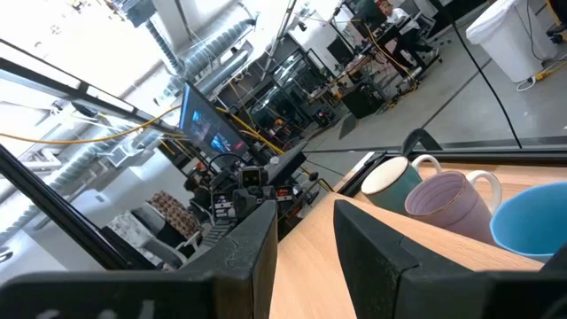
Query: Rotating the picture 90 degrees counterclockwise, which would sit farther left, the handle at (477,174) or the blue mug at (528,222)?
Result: the handle
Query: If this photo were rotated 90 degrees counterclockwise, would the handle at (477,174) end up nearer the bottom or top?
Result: top
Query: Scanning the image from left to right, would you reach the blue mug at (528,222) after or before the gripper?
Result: after
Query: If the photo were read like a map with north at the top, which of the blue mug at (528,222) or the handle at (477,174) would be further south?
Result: the blue mug
